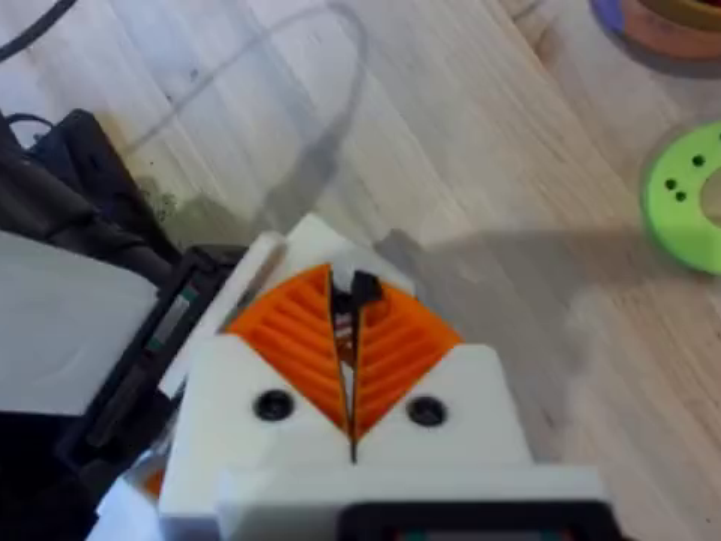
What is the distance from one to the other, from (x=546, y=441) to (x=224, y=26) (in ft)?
1.204

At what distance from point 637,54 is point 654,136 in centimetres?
5.1

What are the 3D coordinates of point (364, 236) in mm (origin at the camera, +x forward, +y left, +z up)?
(385, -2, 24)

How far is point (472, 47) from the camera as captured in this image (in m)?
0.361

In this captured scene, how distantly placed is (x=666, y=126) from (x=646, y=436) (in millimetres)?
193

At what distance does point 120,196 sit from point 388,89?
0.216 meters

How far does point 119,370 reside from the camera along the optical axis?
202mm

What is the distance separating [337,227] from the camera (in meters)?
0.388

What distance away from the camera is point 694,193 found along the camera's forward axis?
32.2 cm

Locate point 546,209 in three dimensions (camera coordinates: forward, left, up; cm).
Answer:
(35.8, -11.9, 3.9)

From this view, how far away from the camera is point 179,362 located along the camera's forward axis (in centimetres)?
20.1

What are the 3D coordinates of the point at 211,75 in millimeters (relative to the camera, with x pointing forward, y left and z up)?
(402, 111, 145)

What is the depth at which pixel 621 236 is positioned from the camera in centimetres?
34.9

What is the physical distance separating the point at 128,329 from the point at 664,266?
1.016ft

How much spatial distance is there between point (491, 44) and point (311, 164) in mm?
143

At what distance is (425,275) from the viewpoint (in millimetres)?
377

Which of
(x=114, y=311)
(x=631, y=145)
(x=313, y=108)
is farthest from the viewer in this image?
(x=313, y=108)

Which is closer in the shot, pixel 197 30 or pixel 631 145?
pixel 631 145

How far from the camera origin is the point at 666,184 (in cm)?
33.2

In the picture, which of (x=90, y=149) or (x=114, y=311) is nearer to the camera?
(x=114, y=311)

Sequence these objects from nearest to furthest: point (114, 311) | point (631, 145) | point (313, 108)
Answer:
point (114, 311) < point (631, 145) < point (313, 108)

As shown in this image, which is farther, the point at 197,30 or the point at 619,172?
the point at 197,30

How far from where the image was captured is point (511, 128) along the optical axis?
0.359m
